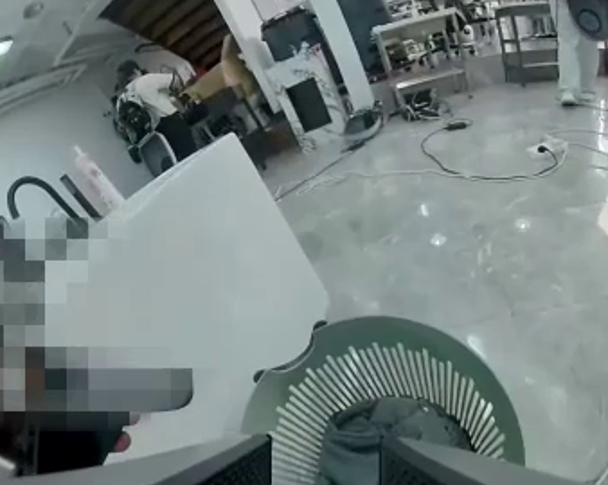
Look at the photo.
Input: the depth at point (x=288, y=61)? In millimeters, please.
Output: 2081 millimetres
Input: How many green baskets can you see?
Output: There is one green basket.
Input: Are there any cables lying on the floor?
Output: Yes, there are cables running across the floor.
Input: Tell me which of the cloth seen at (x=367, y=448) and point (x=265, y=142) is more distant from the lens.
Output: point (x=265, y=142)
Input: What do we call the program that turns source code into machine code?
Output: A compiler
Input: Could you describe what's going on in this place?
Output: This is a bright indoor workspace with a shiny pale floor, a white surface on the left and a green slatted basket holding dark fabric in front. In the background there are carts, equipment and cables on the floor. One person in a white top is by a table at the upper left, and someone in light trousers stands at the upper right.
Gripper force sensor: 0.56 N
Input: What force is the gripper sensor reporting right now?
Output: 0.56 N
